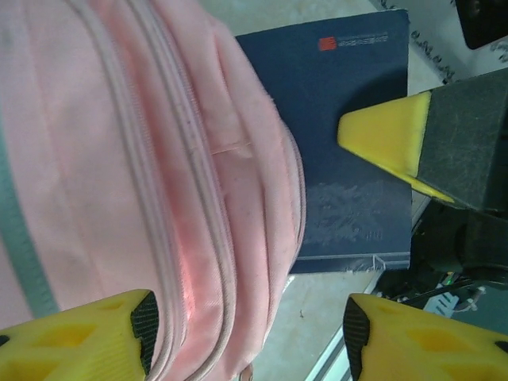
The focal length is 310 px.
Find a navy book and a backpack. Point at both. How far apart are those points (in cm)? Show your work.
Navy book: at (317, 95), depth: about 15.0 cm
Backpack: at (119, 175), depth: about 13.8 cm
Gap in the image plane: about 9.9 cm
Depth gap = 15.0 - 13.8 = 1.2 cm
Distance = sqrt(gap in the image plane^2 + depth gap^2) = sqrt(9.9^2 + 1.2^2) = 10.0 cm
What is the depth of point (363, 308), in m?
0.079
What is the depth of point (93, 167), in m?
0.137
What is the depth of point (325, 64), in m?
0.147
